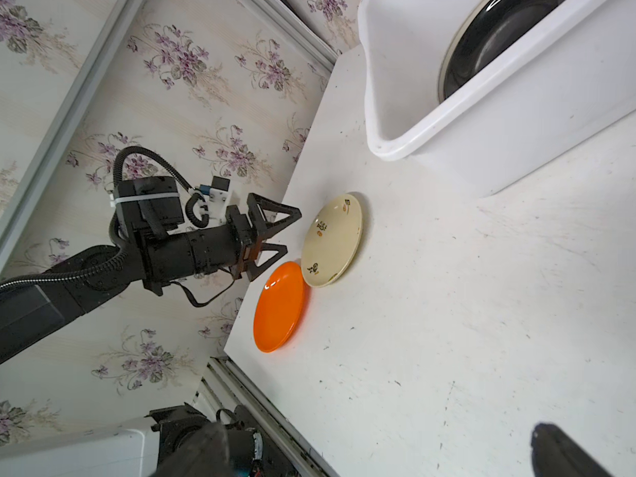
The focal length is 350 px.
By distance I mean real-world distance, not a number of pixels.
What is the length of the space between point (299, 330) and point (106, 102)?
0.537m

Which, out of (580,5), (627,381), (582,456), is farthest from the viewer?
(627,381)

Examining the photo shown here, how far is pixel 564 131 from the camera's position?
272mm

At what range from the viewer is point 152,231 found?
479 mm

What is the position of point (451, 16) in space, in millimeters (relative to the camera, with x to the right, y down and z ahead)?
(186, -286, 456)

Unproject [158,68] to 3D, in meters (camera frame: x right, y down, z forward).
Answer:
(-0.305, -0.314, 0.752)

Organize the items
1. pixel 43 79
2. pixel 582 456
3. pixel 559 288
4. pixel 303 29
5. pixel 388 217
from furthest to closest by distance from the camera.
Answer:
pixel 303 29 > pixel 43 79 > pixel 388 217 > pixel 559 288 > pixel 582 456

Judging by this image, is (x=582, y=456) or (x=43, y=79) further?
(x=43, y=79)

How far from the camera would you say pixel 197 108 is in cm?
79.1

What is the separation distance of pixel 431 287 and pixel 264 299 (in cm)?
37.2

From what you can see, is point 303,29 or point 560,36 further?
point 303,29

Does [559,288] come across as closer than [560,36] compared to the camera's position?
No

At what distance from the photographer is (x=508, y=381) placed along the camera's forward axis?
27.6 cm

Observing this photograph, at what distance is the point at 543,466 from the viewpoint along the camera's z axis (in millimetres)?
77

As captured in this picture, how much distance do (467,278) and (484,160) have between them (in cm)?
11.7

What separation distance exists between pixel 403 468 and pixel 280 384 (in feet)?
0.872

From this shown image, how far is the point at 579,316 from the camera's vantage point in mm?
247

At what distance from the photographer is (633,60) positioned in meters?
0.218

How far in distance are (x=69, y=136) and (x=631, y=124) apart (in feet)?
2.605

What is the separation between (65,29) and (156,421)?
2.067 feet

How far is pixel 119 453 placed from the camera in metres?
0.425

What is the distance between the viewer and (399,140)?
0.278 metres

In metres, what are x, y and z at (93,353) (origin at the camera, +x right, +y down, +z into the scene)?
(-0.410, 0.204, 0.730)
